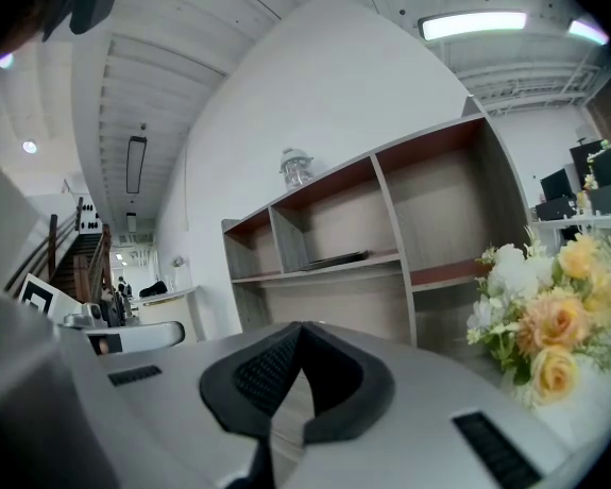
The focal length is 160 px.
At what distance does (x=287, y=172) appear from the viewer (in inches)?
17.93

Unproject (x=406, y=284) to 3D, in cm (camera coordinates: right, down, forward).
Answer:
(18.3, 7.2, 26.1)

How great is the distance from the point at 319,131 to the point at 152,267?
5000 millimetres

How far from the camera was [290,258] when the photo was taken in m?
0.47

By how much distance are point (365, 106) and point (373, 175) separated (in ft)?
0.79

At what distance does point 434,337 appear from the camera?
0.32 metres

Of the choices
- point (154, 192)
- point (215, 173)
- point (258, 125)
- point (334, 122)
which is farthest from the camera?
point (154, 192)

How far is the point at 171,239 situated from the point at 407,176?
252.5 centimetres

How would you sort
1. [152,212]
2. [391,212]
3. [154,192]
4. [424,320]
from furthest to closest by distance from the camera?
[152,212] → [154,192] → [424,320] → [391,212]

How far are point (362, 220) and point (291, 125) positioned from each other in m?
0.47

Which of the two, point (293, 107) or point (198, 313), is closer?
point (293, 107)

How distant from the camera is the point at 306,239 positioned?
1.791ft

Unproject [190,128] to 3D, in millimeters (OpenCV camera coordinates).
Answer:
(-1316, -1356, 1371)

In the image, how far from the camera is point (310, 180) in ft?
1.26

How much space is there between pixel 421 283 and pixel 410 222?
0.17 metres

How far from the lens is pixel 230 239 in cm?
63.7

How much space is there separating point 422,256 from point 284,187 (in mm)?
502

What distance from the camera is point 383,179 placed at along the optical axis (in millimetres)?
274

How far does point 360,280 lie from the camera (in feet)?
1.43

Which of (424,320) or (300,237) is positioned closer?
(424,320)

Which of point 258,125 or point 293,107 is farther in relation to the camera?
point 258,125

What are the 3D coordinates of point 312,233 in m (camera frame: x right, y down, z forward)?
(0.025, -0.037, 0.531)

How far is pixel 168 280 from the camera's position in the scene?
1.30m
